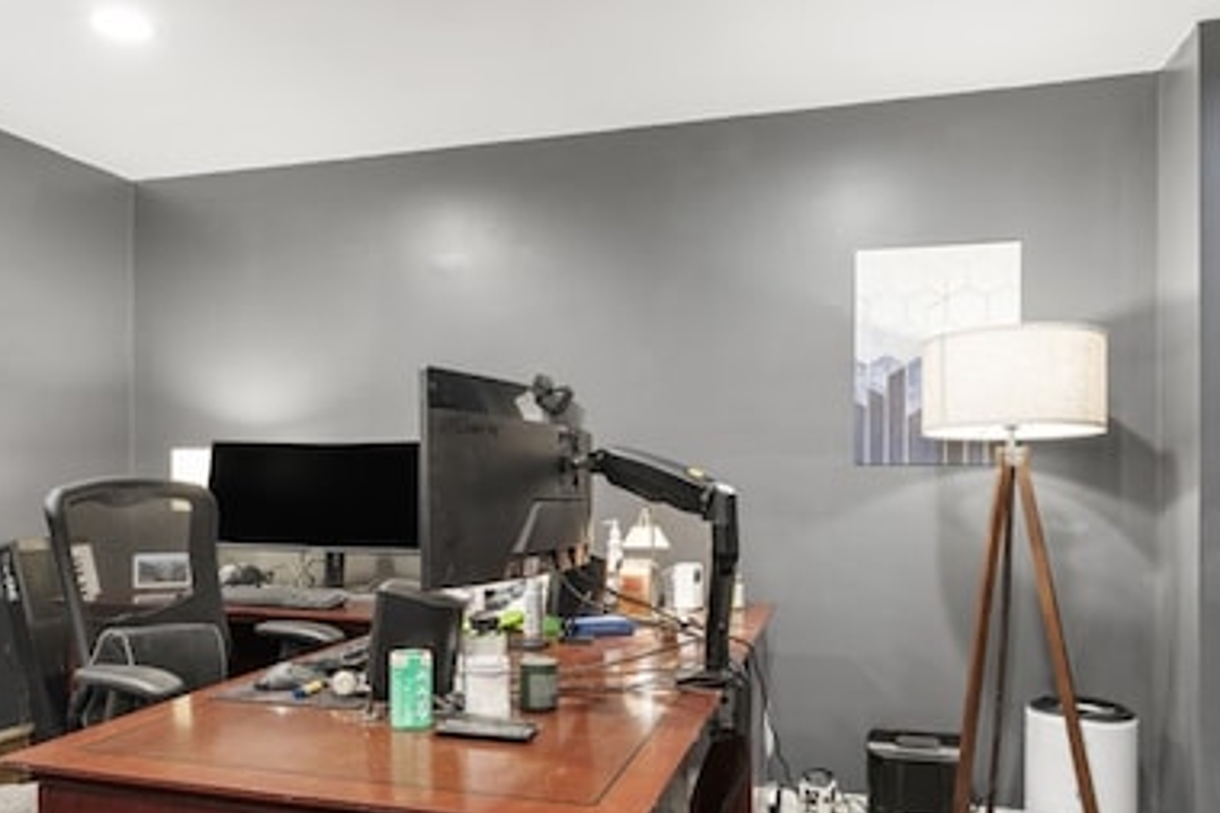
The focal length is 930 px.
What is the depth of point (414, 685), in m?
1.45
